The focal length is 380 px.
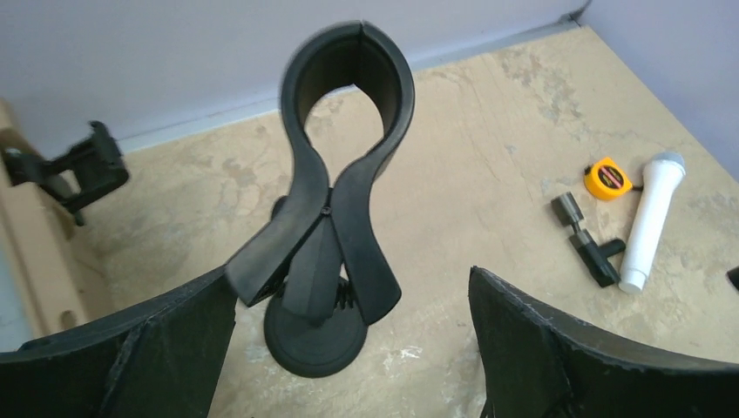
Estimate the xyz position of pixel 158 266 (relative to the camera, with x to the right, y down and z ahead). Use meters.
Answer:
(-0.234, 0.059, 0.400)

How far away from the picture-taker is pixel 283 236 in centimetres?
11.4

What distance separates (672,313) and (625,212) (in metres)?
0.14

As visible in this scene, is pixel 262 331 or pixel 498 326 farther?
pixel 262 331

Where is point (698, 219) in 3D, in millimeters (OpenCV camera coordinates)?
(481, 10, 551)

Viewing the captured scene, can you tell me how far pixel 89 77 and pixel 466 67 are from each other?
1.670ft

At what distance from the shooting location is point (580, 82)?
64.0 cm

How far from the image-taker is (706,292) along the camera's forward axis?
49.9 centimetres

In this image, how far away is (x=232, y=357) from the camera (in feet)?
1.23

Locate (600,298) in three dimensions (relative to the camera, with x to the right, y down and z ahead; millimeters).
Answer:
(284, 109, 469)

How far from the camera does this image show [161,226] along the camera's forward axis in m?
0.42

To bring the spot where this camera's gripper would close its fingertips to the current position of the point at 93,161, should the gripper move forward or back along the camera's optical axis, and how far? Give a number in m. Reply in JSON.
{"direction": "forward", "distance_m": 0.145}

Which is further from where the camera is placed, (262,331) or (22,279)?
(262,331)

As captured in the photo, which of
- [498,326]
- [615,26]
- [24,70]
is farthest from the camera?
[615,26]

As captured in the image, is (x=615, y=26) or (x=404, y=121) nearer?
(x=404, y=121)

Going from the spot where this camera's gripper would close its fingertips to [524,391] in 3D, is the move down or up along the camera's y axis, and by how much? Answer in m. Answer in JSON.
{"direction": "down", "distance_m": 0.021}

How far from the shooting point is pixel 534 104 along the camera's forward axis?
599 mm

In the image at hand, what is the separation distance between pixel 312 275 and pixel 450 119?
48.6 cm

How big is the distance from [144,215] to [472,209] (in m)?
0.40

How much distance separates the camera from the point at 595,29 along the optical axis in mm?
726

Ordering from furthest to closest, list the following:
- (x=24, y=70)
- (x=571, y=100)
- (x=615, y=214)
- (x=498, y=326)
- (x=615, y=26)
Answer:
(x=615, y=26), (x=571, y=100), (x=615, y=214), (x=24, y=70), (x=498, y=326)

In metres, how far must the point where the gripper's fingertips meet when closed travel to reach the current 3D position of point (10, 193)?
0.25

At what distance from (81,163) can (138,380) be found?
291 mm

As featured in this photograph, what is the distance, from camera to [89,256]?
14.36 inches

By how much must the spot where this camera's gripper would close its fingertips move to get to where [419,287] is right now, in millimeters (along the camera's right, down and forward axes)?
(60, 64, 289)

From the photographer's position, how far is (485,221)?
1.609 feet

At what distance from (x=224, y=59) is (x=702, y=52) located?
0.72 m
